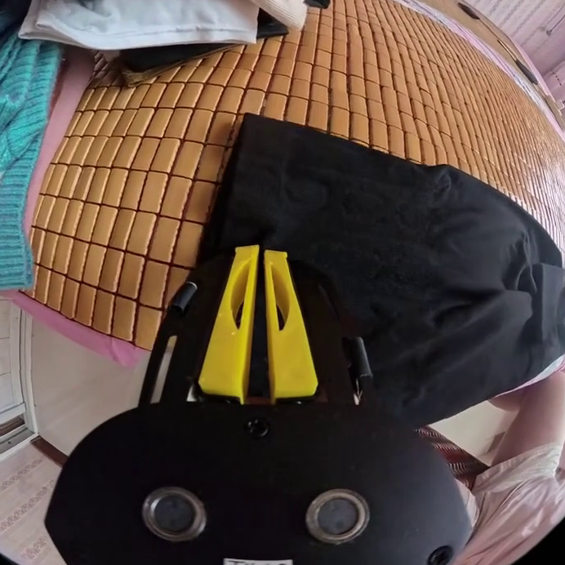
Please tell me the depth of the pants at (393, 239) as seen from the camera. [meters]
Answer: ~0.211 m
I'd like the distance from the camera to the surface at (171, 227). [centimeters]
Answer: ~19.1 cm
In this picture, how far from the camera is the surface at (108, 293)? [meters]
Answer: ~0.185 m
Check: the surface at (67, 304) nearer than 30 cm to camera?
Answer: Yes
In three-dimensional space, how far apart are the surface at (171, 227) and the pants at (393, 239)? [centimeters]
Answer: ~21.4 cm
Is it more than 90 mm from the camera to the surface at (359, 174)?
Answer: Yes
